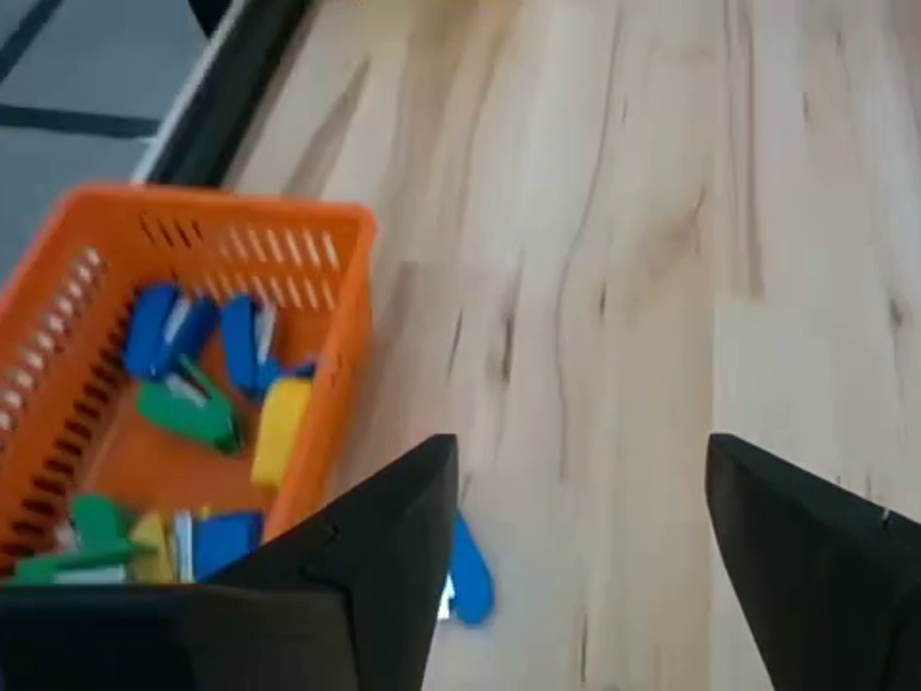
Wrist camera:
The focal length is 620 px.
Where is the orange bin at (27,384) left-right relative to the gripper fingers, and how far in cm? Round it.
Answer: 18 left
Measured only along the gripper's pointing direction, how far away from the fingertips is the orange bin at (27,384) in cm? Round it. Leave out the unit.
Answer: 9
